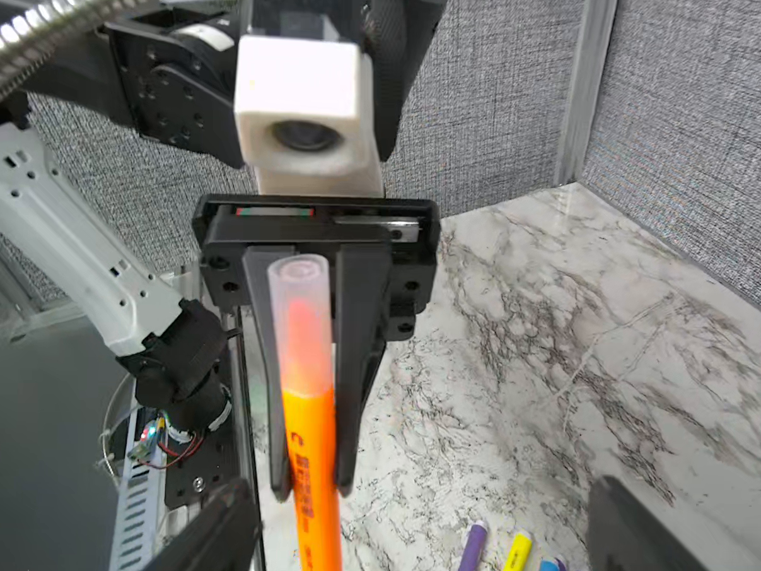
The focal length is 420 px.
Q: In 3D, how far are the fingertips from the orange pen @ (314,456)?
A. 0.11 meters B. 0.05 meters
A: B
